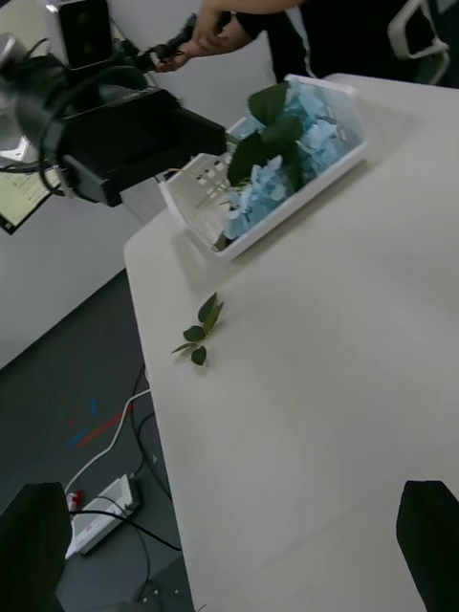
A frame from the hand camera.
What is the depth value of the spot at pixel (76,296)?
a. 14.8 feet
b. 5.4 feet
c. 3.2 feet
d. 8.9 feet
d

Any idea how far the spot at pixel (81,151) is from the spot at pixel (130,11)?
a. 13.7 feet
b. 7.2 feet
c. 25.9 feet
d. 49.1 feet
b

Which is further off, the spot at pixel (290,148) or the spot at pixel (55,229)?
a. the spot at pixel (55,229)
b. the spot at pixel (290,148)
a

